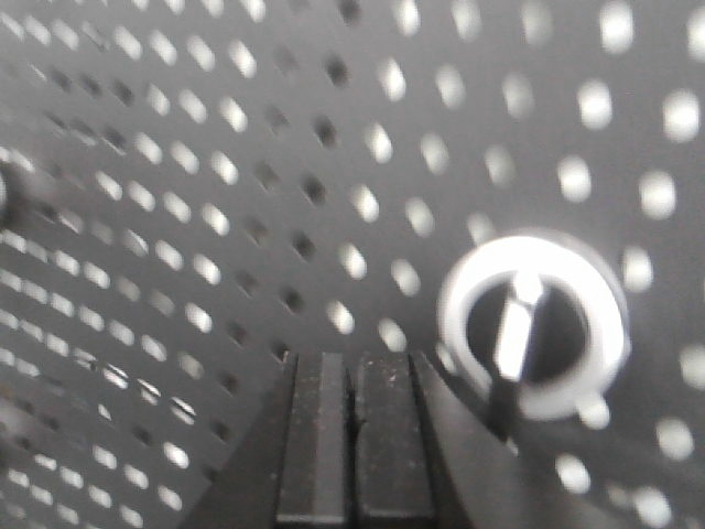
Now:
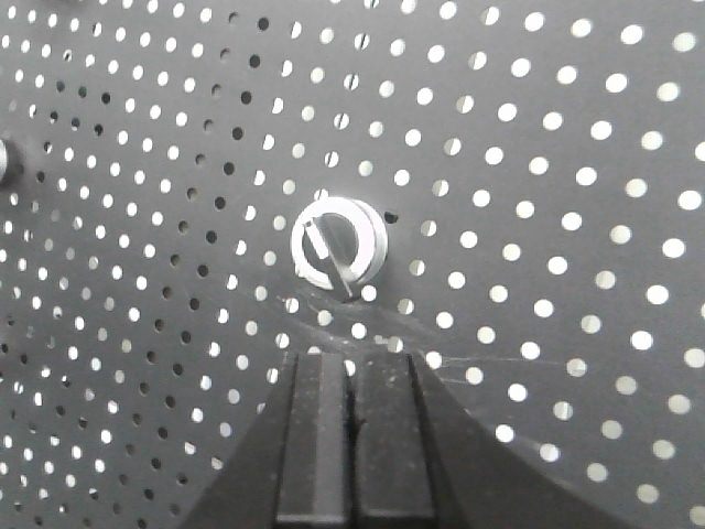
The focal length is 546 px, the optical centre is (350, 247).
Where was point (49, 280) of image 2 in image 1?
[69, 357]
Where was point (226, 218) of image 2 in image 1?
[315, 273]
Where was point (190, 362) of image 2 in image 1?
hidden
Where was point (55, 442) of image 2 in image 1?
out of view
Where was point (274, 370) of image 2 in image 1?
hidden
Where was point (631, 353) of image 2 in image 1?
out of view
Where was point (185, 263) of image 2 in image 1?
[256, 342]
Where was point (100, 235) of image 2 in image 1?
[133, 294]
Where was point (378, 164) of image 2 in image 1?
[601, 179]
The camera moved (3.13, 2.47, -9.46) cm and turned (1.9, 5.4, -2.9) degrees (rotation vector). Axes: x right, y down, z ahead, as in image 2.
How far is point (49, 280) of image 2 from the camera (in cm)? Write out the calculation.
In image 1: (69, 357)
Lens distortion: small
Corrected for the turn = (69, 357) rotated by (-1.9, -5.4, 2.9) degrees = (-8, 366)
Parallax in y = 366 - 280 = 86 px
Pixels from centre = 366 - 247 = 119 px
Depth = (focal length * move down - pixels from centre * move ahead) / parallax = (546 * 2.47 - 119 * (-9.46)) / 86 = (1348.62 - (-1125.74)) / 86 = 2474.36 / 86 = 28.8 cm
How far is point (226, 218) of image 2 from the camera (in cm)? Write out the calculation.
In image 1: (315, 273)
Lens distortion: small
Corrected for the turn = (315, 273) rotated by (-1.9, -5.4, 2.9) degrees = (261, 288)
Parallax in y = 288 - 218 = 70 px
Pixels from centre = 288 - 247 = 41 px
Depth = (focal length * move down - pixels from centre * move ahead) / parallax = (546 * 2.47 - 41 * (-9.46)) / 70 = (1348.62 - (-387.86)) / 70 = 1736.48 / 70 = 24.8 cm
